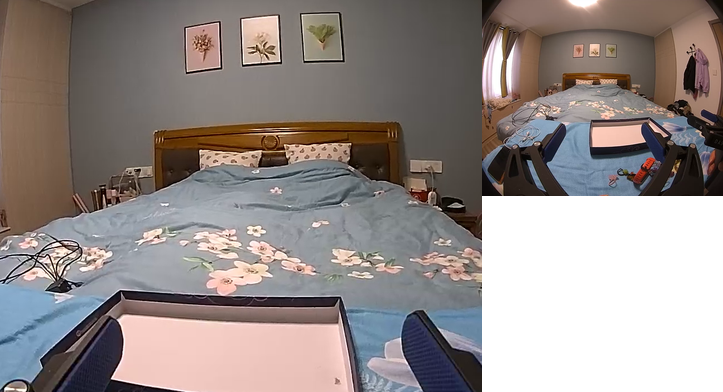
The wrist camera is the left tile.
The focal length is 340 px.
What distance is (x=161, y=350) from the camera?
1.147 feet

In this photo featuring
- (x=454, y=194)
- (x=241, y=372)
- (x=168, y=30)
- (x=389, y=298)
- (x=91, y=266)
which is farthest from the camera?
(x=168, y=30)

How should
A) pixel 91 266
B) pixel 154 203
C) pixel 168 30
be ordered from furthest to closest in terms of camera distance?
1. pixel 168 30
2. pixel 154 203
3. pixel 91 266

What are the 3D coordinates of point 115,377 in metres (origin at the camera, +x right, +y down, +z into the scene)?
(-0.130, 0.181, 0.296)

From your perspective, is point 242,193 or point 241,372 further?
point 242,193

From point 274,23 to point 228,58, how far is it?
1.451 ft

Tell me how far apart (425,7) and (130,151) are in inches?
103.56

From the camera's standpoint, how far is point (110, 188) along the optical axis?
9.029 ft

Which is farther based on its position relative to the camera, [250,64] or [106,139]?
[106,139]

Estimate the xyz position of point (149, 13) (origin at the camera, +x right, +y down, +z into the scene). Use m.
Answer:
(-0.789, -1.552, 2.545)

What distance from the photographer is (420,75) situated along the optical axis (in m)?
2.14

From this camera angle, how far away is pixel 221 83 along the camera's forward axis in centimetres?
249.5

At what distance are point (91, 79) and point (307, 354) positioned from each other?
120.71 inches

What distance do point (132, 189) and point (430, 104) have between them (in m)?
2.41

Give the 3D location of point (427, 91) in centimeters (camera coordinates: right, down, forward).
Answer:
(133.5, -78.3, 214.5)

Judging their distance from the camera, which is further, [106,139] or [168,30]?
[106,139]

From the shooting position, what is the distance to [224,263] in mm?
744

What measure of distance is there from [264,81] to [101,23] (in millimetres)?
1632

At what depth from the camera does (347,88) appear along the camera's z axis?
7.516 feet

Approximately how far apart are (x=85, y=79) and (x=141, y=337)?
2995mm

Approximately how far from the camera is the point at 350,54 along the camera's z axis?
2.25 m

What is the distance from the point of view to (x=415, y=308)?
549 mm

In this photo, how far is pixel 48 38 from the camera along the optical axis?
247.0cm
